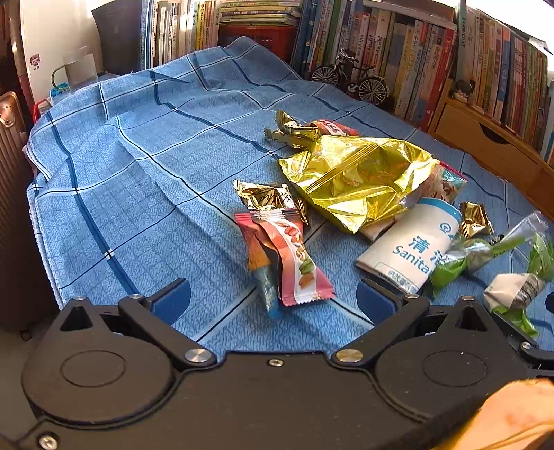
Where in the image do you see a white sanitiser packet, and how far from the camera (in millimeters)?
(411, 249), 192 millimeters

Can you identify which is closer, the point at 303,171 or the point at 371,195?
the point at 371,195

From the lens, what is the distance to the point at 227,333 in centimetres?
16.2

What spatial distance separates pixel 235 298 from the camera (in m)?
0.180

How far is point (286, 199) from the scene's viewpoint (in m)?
0.224

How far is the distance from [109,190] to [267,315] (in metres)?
0.217

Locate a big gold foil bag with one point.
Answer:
(356, 176)

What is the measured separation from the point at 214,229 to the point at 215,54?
0.463 metres

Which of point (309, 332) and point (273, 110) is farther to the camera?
point (273, 110)

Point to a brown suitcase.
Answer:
(10, 207)

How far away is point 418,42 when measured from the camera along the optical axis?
0.376 metres

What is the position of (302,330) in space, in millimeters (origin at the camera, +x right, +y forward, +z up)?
(18, 166, -77)

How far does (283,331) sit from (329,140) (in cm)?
19.9

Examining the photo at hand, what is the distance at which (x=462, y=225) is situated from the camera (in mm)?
229

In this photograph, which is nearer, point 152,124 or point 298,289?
point 298,289

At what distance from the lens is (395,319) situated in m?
0.075

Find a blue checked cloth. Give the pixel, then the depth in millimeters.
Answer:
[138,193], 243 millimeters

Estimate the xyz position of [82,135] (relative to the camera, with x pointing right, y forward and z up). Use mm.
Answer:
(-302, 306, 129)

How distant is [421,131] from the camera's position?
0.458 meters

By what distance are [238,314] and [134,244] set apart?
0.365 feet

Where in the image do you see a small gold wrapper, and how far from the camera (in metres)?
(266, 197), 0.224 metres

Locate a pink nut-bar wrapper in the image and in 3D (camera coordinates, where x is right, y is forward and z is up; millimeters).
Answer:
(293, 258), at (12, 172, -27)

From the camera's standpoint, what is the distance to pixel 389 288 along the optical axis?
19.2cm
